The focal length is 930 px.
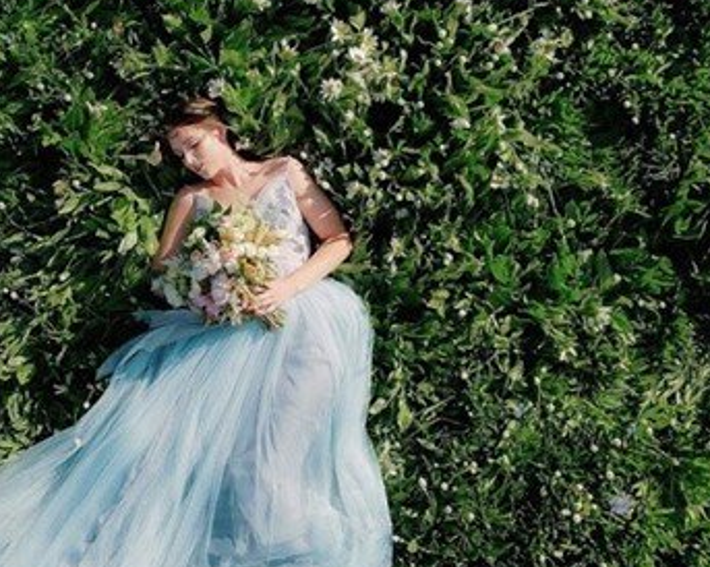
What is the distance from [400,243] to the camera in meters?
3.68

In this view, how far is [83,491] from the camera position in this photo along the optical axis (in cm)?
345

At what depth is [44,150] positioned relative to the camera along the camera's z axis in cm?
362

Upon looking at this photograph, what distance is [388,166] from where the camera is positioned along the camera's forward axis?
145 inches

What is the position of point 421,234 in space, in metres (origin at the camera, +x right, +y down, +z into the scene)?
(0.25, -0.20, 3.73)

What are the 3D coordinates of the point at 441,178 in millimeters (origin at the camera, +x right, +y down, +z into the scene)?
(336, -419, 3730)

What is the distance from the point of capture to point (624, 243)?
393 centimetres

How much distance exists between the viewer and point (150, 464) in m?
3.48

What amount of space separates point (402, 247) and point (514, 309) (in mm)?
528

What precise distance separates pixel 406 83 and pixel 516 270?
850 millimetres

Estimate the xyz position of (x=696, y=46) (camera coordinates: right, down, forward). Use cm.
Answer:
(136, -96, 387)

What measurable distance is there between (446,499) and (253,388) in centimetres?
92

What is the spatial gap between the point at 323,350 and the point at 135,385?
0.74 metres

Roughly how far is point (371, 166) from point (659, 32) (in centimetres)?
127

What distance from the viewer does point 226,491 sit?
355cm

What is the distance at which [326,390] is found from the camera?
3.51 m

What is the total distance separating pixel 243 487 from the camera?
137 inches

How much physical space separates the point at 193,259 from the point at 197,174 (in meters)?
0.44
